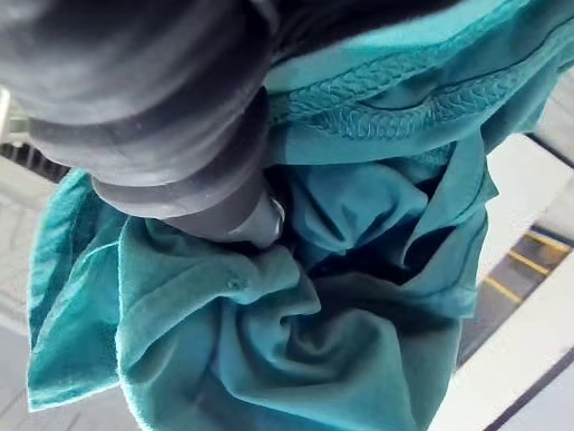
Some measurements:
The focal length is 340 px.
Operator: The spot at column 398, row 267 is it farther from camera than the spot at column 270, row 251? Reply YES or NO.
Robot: YES
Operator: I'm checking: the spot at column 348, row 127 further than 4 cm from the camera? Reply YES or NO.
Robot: YES
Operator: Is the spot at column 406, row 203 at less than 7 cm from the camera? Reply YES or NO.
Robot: NO
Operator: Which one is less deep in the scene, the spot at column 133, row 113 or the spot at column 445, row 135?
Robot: The spot at column 133, row 113
